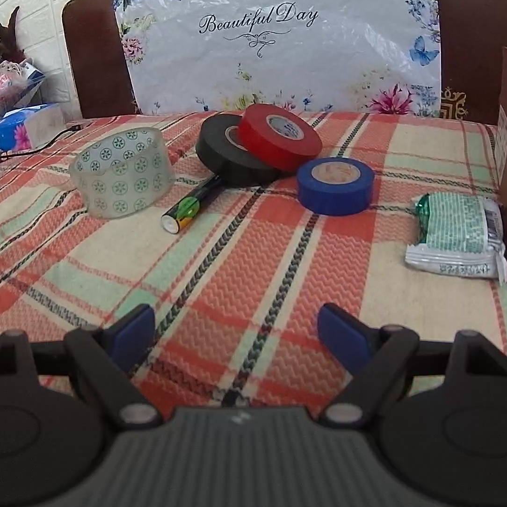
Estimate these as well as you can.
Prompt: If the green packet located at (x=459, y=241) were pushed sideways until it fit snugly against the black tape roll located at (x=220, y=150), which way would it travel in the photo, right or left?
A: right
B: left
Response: B

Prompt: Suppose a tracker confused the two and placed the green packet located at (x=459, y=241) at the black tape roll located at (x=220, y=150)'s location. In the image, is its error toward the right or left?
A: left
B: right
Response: A

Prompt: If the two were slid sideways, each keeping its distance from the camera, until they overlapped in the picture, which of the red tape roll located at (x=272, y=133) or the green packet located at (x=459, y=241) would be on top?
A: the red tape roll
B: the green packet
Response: B

